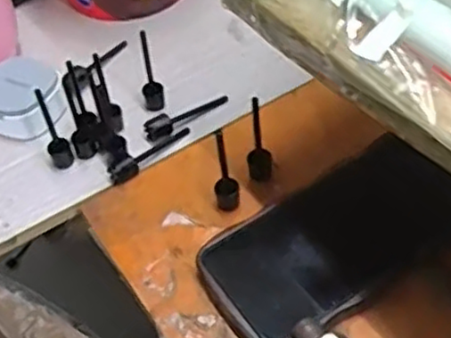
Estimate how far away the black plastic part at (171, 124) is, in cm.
47.3
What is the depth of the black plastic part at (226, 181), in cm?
40.5
